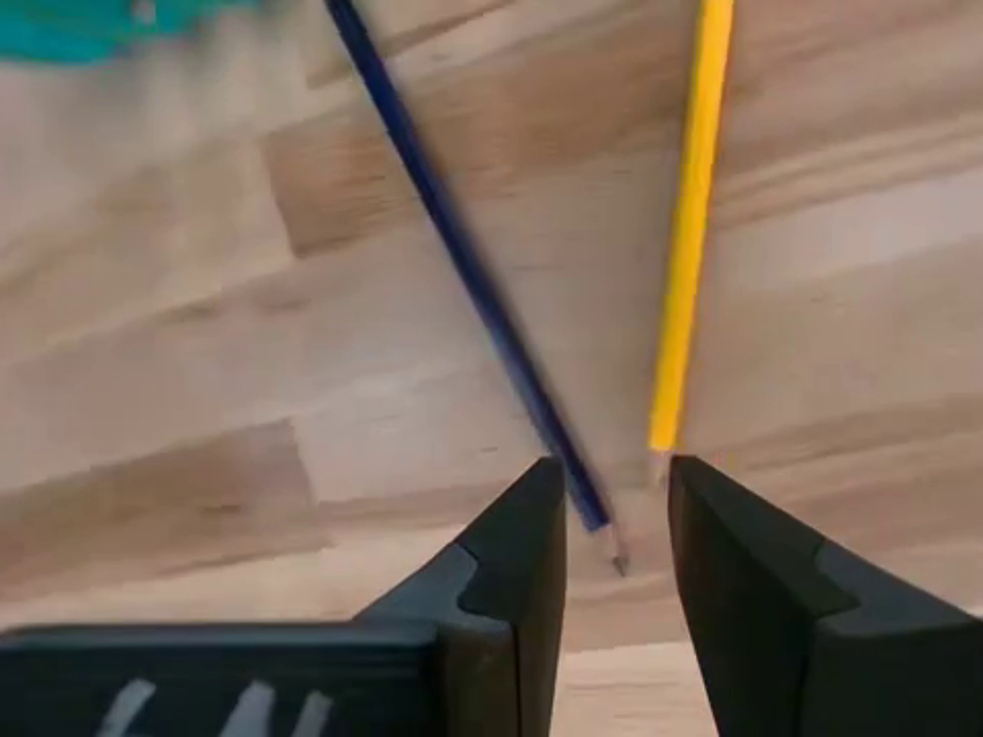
Between the claim that the dark pencil @ x=478, y=289 is further left than the yellow pencil @ x=691, y=228 and the claim that the yellow pencil @ x=691, y=228 is further left than the dark pencil @ x=478, y=289, which is correct, the second claim or the first claim?
The first claim
Which direction would be a mistaken instruction for sliding from the yellow pencil @ x=691, y=228 over to the dark pencil @ x=478, y=289 in this image, right or left?
Right
